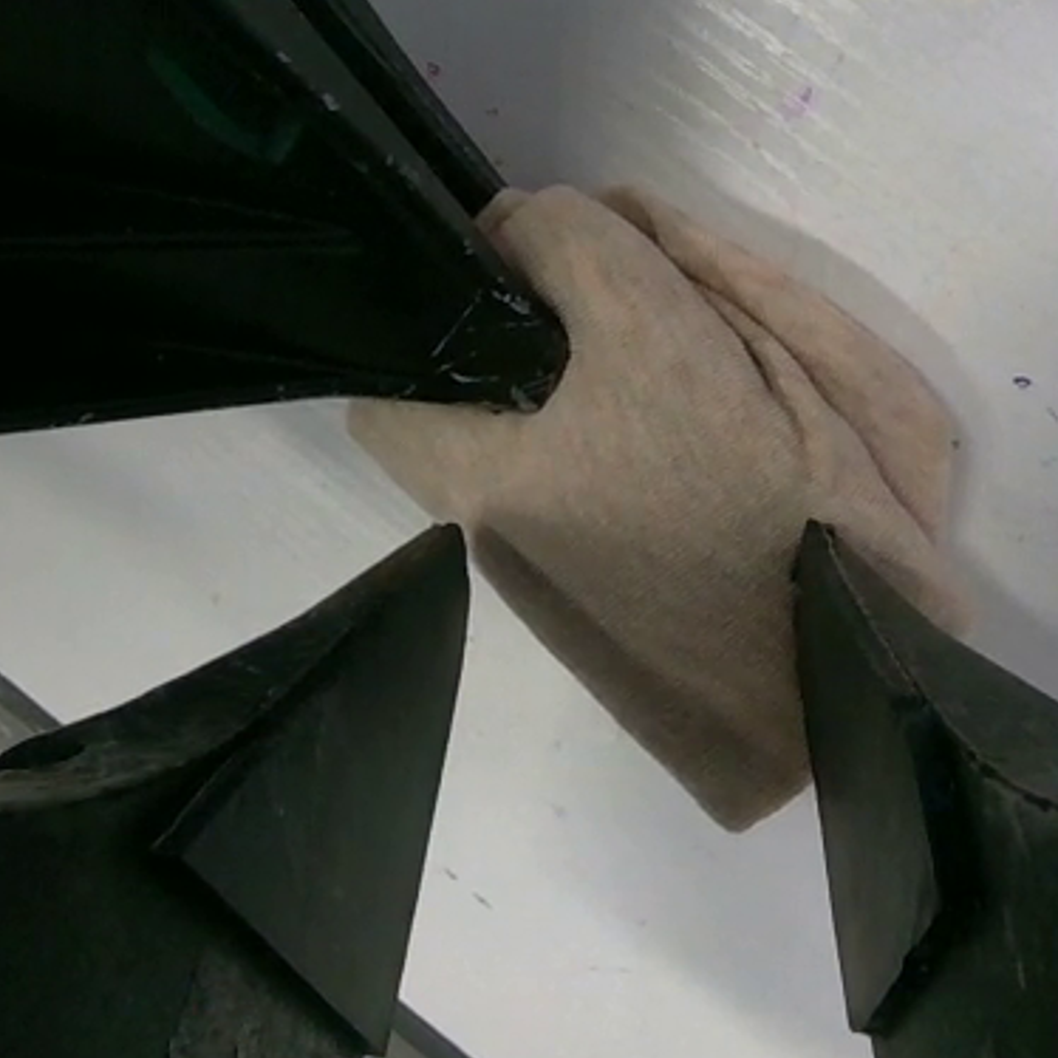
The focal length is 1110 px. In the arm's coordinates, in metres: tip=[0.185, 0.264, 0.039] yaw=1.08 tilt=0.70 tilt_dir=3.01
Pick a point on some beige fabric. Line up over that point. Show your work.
Beige fabric: at (731, 411)
Going straight down, the gripper lands at: (628, 558)
Offset right in the picture ≈ 0.014 m
Offset up in the picture ≈ 0.021 m
Picture right, in the arm's axes = (cos(yaw), sin(yaw)) = (cos(1.08), sin(1.08)) = (0.471, 0.882)
Picture up, in the arm's axes = (-sin(yaw), cos(yaw)) = (-0.882, 0.471)
Move = offset right × picture right + offset up × picture up = 0.014 × (0.471, 0.882) + 0.021 × (-0.882, 0.471) = (-0.012, 0.022) m
New position = tip + move = (0.185, 0.264) + (-0.012, 0.022) = (0.173, 0.286) m
Length of the move = √((-0.012)² + 0.022²) = 0.025 m
Lined up before the move (within 0.02 m)? 0.025 ≥ 0.02, so no
